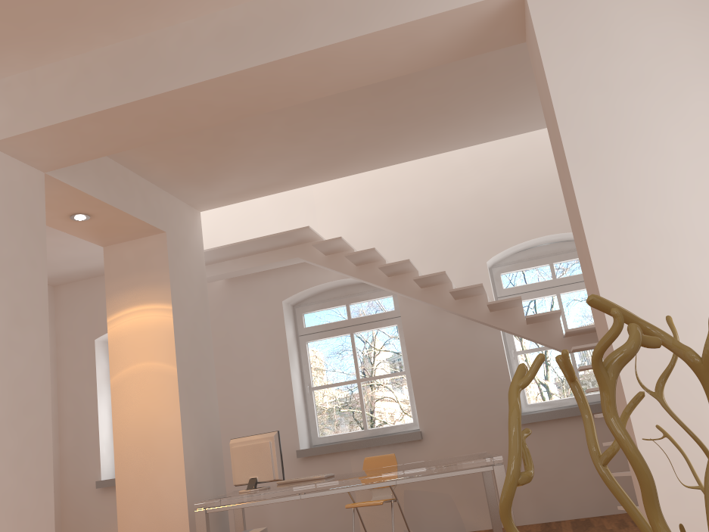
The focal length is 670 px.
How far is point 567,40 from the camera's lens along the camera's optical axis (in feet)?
10.4

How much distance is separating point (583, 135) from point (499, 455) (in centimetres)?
259

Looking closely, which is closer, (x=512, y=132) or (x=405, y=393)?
(x=512, y=132)

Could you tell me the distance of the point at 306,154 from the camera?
18.7ft

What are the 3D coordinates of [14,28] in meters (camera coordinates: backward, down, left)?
(-3.62, -1.28, 1.83)

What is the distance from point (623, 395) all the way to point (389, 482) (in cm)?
239

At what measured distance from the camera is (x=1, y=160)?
160 inches

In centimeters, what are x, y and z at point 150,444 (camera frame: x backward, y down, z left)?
(-549, 146, 166)

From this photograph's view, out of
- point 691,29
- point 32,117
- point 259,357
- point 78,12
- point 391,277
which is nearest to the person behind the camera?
point 691,29

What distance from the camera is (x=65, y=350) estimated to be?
813 centimetres

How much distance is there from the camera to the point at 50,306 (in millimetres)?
8224

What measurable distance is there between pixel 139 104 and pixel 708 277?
3.02 metres

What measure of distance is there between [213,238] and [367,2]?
16.0ft

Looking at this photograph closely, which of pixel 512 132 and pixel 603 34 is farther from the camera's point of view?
pixel 512 132

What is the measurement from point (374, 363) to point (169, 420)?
4154 mm

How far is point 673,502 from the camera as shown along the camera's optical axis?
265 cm

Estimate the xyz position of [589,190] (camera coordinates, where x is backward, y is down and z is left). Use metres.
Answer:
(-2.99, -0.34, -1.05)

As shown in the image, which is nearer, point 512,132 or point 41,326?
point 41,326

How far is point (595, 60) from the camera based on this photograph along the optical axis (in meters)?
3.10

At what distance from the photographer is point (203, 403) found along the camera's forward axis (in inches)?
232

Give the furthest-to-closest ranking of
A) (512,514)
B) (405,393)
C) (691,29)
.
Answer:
1. (405,393)
2. (512,514)
3. (691,29)

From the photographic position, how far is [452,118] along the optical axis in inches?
214

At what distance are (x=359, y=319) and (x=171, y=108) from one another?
4163 millimetres
